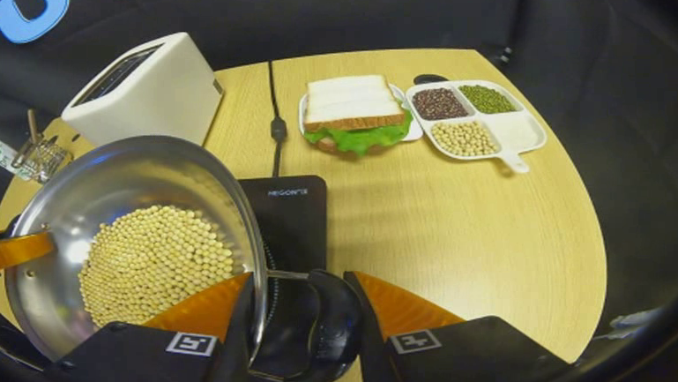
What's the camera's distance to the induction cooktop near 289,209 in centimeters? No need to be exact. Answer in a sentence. The image puts the induction cooktop near 289,209 at a depth of 21 centimeters.
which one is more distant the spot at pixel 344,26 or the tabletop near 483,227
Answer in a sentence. As for the spot at pixel 344,26 and the tabletop near 483,227, the farther away is the spot at pixel 344,26.
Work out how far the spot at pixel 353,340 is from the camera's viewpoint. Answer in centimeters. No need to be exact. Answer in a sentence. The distance between the lens and the spot at pixel 353,340 is 9 centimeters.
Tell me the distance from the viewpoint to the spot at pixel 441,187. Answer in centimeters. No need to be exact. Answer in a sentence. The camera depth at the spot at pixel 441,187 is 25 centimeters.
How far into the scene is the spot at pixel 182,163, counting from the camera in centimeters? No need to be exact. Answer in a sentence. The distance from the camera to the spot at pixel 182,163 is 17 centimeters.
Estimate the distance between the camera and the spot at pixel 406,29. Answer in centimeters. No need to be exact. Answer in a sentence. The spot at pixel 406,29 has a depth from the camera of 48 centimeters.
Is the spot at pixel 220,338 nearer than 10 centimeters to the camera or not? yep
